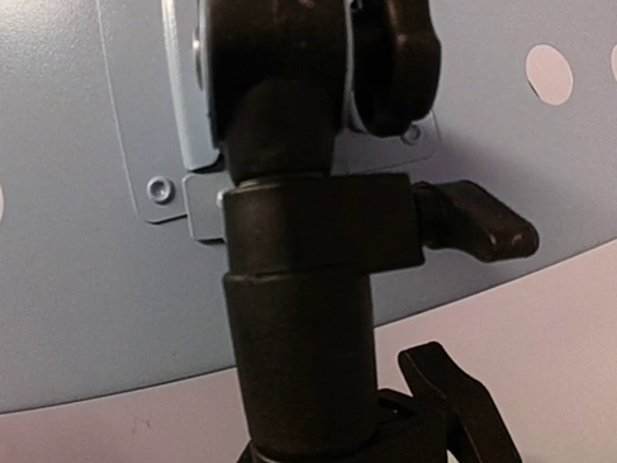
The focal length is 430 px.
Give me the direct distance from the spot at (216, 444) to the spot at (152, 424). (Unit: meters) Answer: 0.134 m
Give me the direct distance from the spot at (0, 171) to the spot at (193, 230). (Unit: meters) Answer: 0.054 m
Give me the direct distance from the spot at (32, 81) to the spot at (47, 393). (Unit: meters) Answer: 0.081 m
When you look at this picture and think about how far things are from the camera, which would you say is nearer, the spot at (216, 444) or the spot at (193, 230)? Answer: The spot at (193, 230)
From the camera, how far is the spot at (152, 424), in meters? Answer: 0.688 m
the depth at the spot at (0, 171), in meters? Answer: 0.089 m
Estimate how far from the lens the spot at (147, 130) is. (Unit: meters) Answer: 0.093 m
